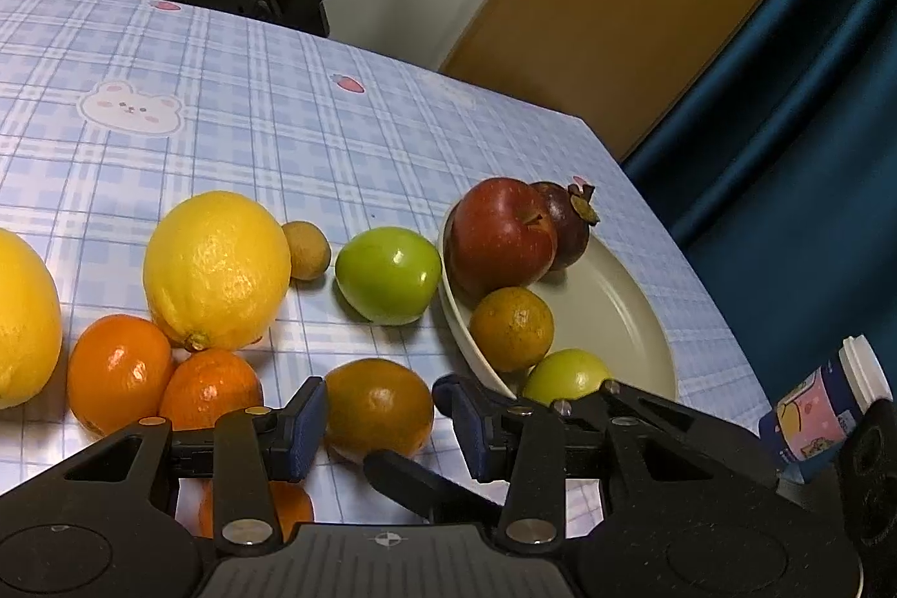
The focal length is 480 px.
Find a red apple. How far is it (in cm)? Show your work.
Position in the image: (503, 231)
Opposite edges: (484, 180), (511, 286)
Size in the image = √((511 - 484)² + (286 - 180)²) = 109 px
Real size ≈ 5.7 cm
Depth = focal length × real size / size in the image = 480 × 5.7 / 109 = 25.1 cm
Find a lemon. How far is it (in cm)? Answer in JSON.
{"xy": [216, 260], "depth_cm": 14.9}
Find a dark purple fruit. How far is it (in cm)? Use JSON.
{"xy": [571, 213], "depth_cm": 28.0}
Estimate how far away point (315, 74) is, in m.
0.36
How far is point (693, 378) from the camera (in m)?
0.35
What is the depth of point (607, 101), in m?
0.62
